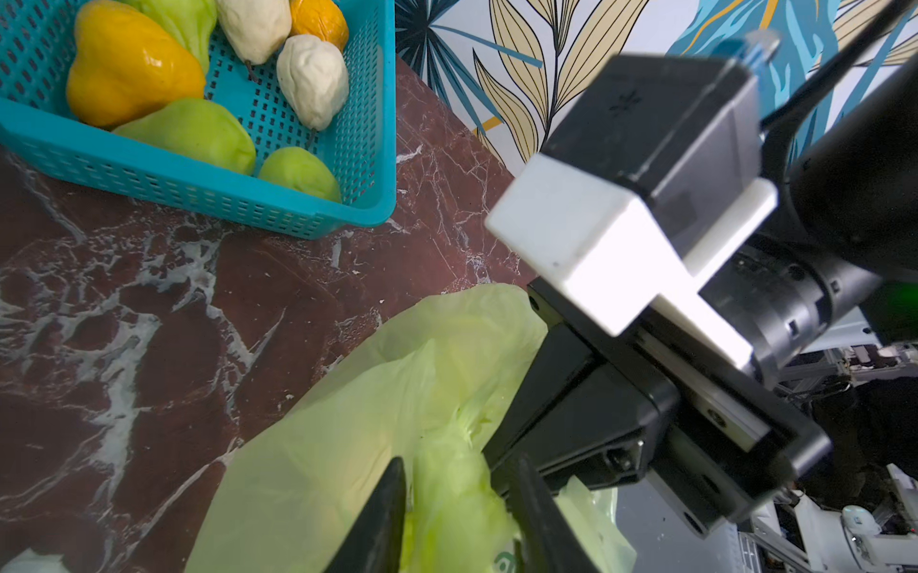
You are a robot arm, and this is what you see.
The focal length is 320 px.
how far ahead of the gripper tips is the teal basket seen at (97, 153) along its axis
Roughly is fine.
I'd say 12 cm.
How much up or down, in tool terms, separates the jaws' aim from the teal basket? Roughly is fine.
Around 7 cm up, I think.
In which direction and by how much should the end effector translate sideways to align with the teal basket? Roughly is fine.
Looks like 19 cm to the left.
